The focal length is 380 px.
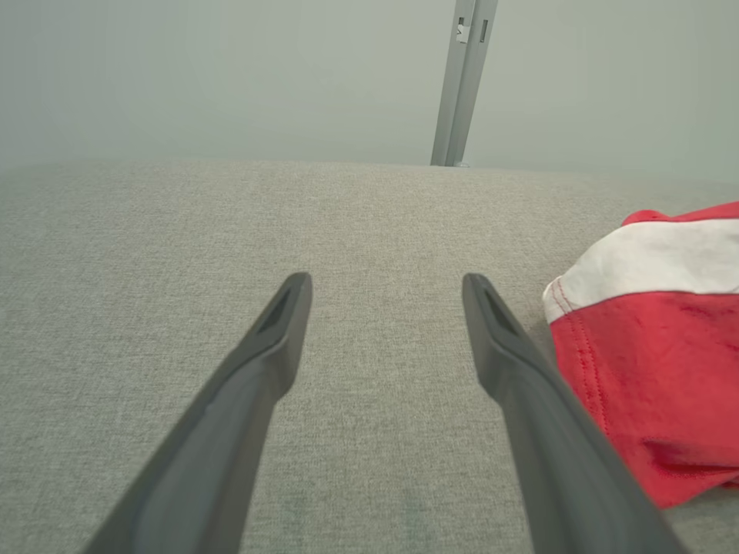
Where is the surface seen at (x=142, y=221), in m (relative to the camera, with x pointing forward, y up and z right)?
(0.296, 0.045, -0.180)

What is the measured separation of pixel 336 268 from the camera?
0.26m

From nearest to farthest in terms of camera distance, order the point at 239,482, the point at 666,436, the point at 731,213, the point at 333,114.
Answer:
1. the point at 239,482
2. the point at 666,436
3. the point at 731,213
4. the point at 333,114

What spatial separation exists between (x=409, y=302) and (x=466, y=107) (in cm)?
61.3

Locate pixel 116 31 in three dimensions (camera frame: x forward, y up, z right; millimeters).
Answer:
(587, 401, -414)

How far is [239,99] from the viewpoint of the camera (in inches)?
26.31

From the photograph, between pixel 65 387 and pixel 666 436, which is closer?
pixel 666 436

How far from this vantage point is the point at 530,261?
0.28 metres

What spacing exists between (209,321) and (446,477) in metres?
0.15

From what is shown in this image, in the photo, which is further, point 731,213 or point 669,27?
point 669,27

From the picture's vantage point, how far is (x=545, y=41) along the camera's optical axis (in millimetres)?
653

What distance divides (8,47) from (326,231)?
721mm

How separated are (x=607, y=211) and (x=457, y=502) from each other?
0.33 meters

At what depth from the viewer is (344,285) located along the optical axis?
9.84 inches

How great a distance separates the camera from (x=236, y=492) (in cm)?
6.6

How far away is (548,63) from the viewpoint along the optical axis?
677mm

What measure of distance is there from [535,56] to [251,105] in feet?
1.74

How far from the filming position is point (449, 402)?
0.631 ft

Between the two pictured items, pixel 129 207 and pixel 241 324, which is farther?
pixel 129 207

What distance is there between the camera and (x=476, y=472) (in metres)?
0.17

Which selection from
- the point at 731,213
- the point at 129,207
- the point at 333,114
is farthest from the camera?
the point at 333,114

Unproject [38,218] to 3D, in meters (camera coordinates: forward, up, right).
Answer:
(0.300, 0.048, -0.270)

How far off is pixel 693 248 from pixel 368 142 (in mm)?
640
